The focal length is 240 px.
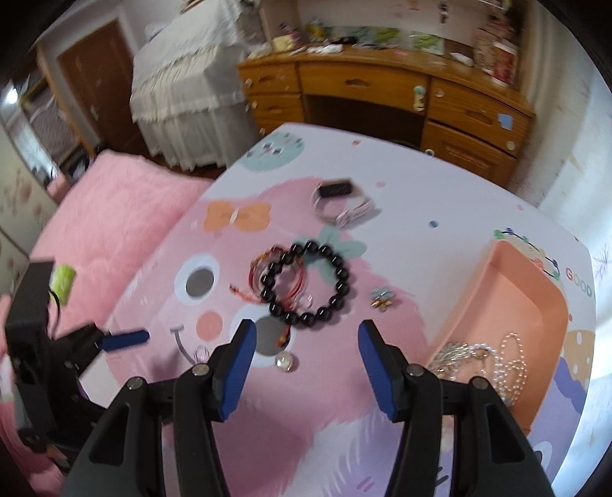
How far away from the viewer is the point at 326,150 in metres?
0.350

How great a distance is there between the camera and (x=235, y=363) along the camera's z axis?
0.086m

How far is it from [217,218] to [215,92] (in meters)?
1.018

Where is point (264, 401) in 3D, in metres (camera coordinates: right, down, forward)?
(-0.039, 0.125, 0.184)

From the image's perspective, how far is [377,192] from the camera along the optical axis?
28.7 centimetres

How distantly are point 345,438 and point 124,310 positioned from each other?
0.326 metres

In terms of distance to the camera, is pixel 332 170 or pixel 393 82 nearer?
pixel 332 170

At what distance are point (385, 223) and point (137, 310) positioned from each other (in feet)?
1.121

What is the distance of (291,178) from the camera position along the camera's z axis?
32.5cm

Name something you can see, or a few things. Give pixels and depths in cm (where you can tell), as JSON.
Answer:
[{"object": "box", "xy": [551, 306]}, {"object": "bead bracelet", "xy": [306, 285]}, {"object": "brooch", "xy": [285, 360], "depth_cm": 19.9}]

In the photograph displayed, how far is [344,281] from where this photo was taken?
21.9cm

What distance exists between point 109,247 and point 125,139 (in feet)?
9.144

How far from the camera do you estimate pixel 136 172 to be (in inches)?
28.83

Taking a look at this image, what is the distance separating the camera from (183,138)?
49.67 inches

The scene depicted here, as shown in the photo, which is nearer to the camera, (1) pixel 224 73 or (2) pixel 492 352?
(2) pixel 492 352

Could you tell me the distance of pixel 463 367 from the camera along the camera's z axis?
165 mm

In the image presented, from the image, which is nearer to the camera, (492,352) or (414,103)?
(492,352)

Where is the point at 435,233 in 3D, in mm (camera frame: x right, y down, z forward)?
(150, -35, 243)
